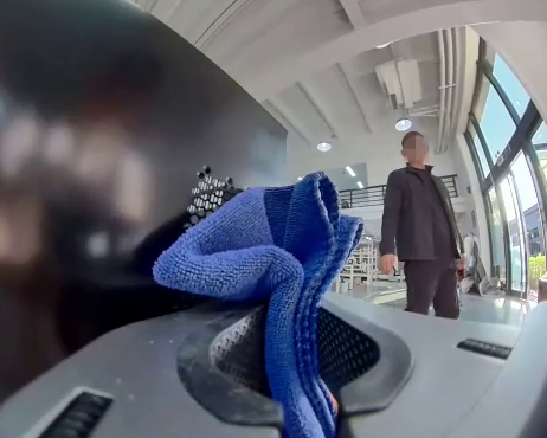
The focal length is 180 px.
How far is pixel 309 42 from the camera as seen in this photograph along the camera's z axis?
110.8cm

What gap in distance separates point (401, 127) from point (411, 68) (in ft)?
6.672

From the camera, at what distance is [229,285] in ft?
0.232

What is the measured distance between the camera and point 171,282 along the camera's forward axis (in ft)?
0.226

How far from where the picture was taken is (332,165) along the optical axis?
20.616 feet

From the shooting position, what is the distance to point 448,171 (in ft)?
14.602

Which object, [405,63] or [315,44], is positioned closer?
[315,44]

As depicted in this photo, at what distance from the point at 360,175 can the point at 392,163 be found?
4.165ft

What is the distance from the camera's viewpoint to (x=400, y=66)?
9.223 feet

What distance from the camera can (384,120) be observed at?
4677 millimetres

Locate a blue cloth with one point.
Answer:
(268, 249)

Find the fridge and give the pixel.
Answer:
(56, 178)

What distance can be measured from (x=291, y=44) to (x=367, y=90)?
4039 millimetres

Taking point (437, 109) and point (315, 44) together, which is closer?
point (315, 44)

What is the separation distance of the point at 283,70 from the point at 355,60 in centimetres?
367.8

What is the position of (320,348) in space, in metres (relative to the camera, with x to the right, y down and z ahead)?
(0.019, 0.056, 0.066)

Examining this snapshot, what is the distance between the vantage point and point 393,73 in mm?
3054

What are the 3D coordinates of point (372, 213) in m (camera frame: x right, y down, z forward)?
(3.606, -0.155, 5.968)

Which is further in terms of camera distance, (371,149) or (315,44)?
(371,149)
